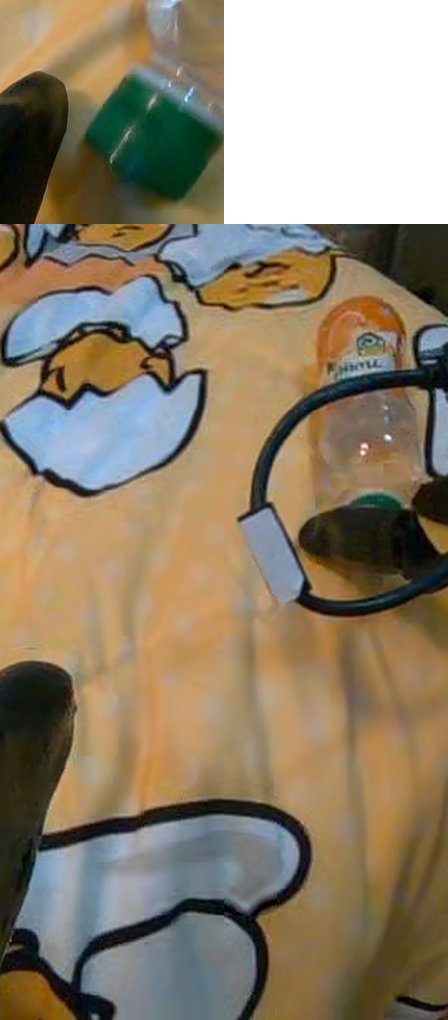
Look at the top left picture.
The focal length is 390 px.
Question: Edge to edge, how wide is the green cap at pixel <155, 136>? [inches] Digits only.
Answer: 1.1

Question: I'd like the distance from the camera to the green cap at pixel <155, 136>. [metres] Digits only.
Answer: 0.089

